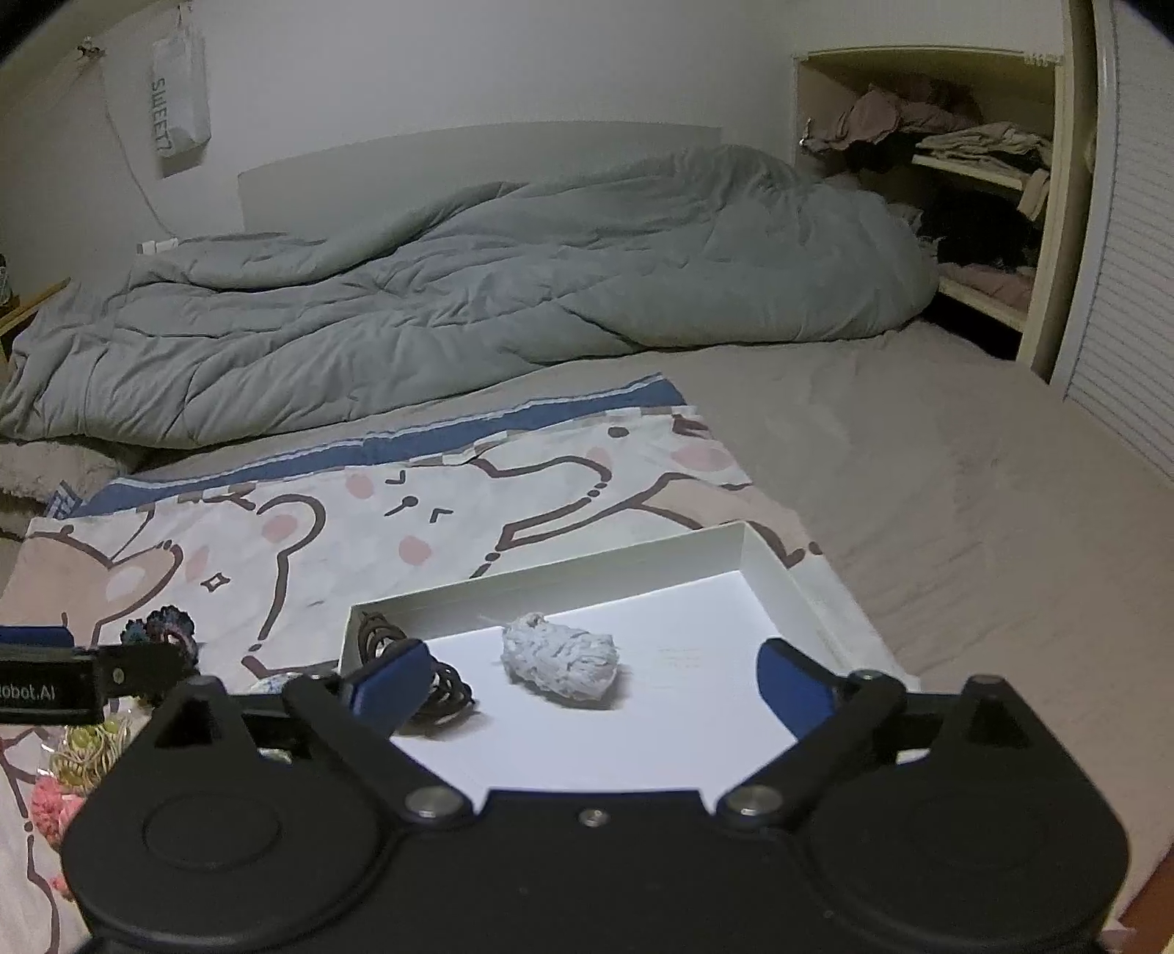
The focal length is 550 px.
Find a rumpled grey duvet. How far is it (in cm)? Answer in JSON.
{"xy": [455, 286], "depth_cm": 80.3}
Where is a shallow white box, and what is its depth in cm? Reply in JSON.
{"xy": [558, 580], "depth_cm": 40.1}
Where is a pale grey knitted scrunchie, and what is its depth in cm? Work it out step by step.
Position in the image: (561, 660)
Edge pixels: (546, 693), (567, 625)
Span in the image = √((567 − 546)² + (693 − 625)²) = 71 px
Real span ≈ 4.7 cm
Distance = focal length × real span ÷ span in the image = 550 × 4.7 ÷ 71 = 36.4 cm
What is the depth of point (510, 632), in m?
0.355
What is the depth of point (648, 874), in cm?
4.5
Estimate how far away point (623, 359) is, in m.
0.815
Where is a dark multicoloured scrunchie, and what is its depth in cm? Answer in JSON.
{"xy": [165, 627], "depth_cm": 33.9}
